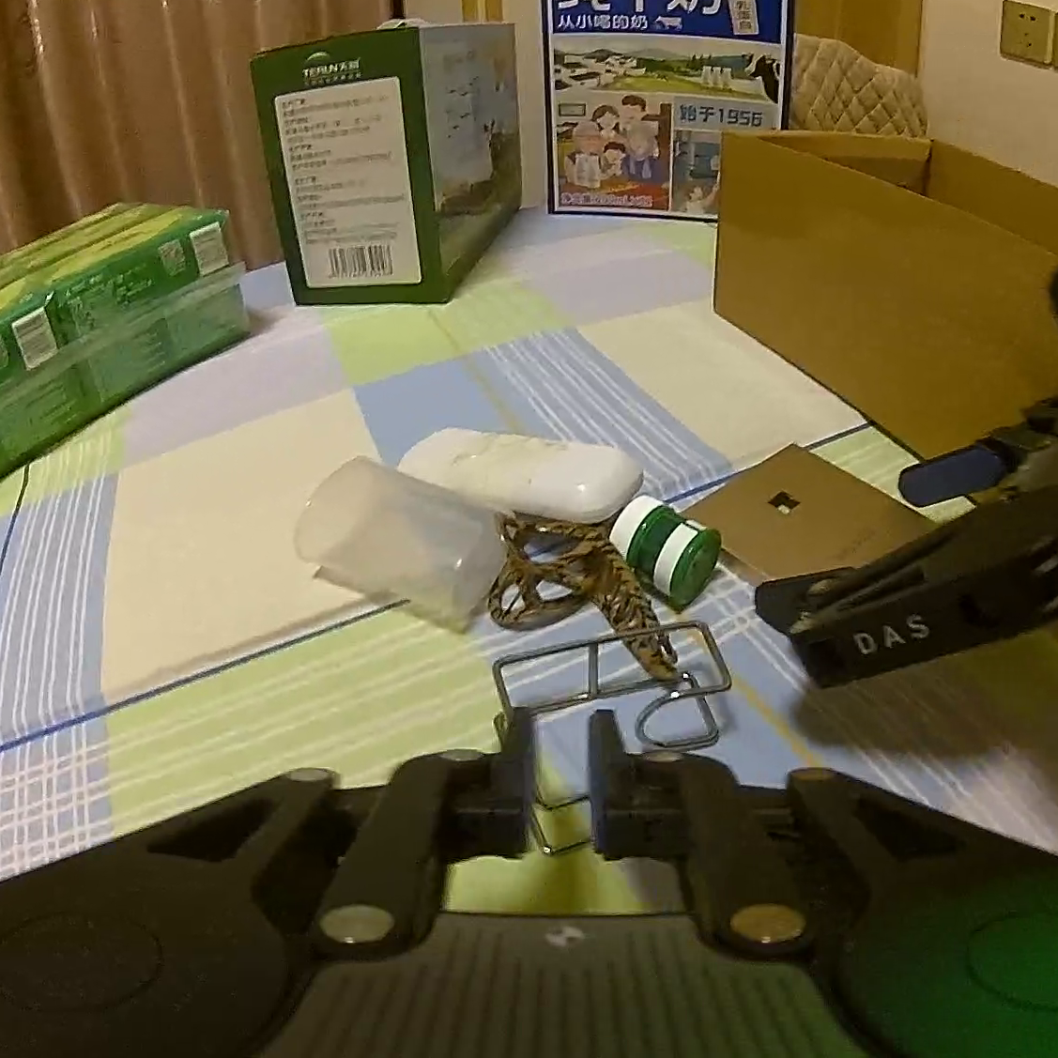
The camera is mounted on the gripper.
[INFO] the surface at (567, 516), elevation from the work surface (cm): 2.7
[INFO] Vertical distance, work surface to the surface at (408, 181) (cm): 9.3
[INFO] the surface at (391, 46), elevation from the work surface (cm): 18.8
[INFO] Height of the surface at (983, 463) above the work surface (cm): 5.2
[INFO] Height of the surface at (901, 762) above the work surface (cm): 0.0
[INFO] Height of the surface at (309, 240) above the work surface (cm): 5.4
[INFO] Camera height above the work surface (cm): 19.2
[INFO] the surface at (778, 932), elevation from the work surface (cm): 12.5
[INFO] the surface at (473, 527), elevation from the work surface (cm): 2.3
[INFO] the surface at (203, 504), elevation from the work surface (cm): 0.0
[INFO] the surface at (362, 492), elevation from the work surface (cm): 2.7
